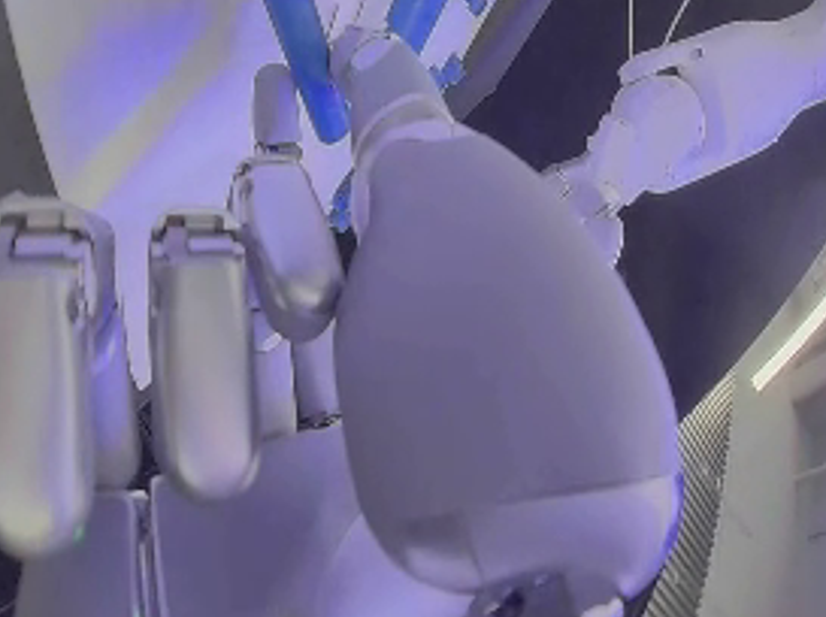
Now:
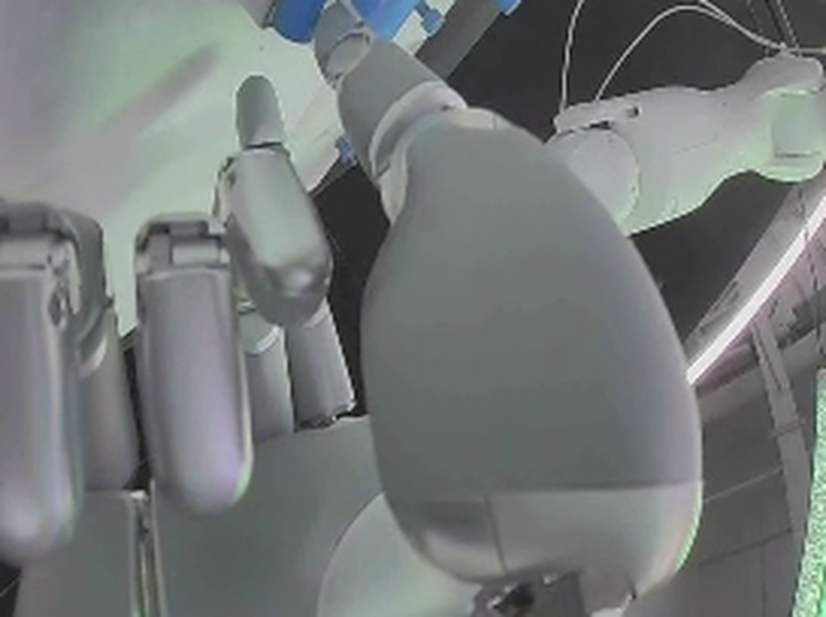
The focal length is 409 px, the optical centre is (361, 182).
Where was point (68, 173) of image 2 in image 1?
[195, 170]
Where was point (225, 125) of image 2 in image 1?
[309, 120]
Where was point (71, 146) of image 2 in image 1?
[197, 150]
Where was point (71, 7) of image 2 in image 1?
[193, 60]
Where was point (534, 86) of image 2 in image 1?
[600, 38]
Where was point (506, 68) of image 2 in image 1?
[579, 26]
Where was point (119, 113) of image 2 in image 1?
[229, 123]
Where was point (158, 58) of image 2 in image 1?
[254, 80]
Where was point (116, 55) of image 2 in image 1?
[224, 84]
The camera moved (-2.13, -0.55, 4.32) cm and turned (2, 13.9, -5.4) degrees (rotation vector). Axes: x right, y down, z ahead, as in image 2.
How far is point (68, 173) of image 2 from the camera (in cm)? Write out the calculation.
In image 1: (195, 170)
Lens distortion: too large to triangulate
Depth ≈ 11.3 cm
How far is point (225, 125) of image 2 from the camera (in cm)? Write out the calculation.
In image 1: (309, 120)
Lens distortion: too large to triangulate
Depth ≈ 18.5 cm
